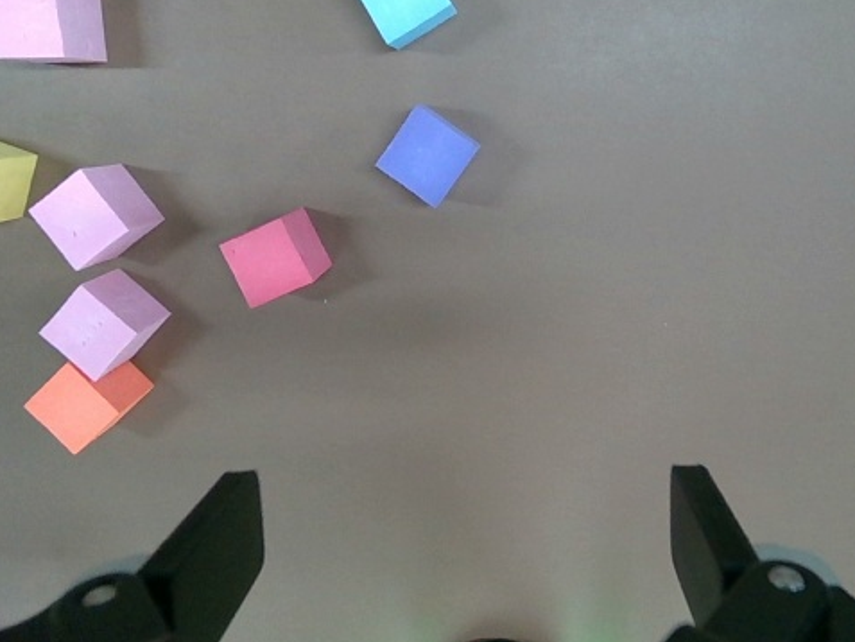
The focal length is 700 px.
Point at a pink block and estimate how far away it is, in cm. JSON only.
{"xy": [276, 259], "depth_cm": 56.8}
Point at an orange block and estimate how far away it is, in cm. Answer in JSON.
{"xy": [76, 407], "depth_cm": 59.3}
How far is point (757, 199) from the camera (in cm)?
61.0
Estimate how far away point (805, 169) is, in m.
0.605
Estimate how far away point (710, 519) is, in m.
0.124
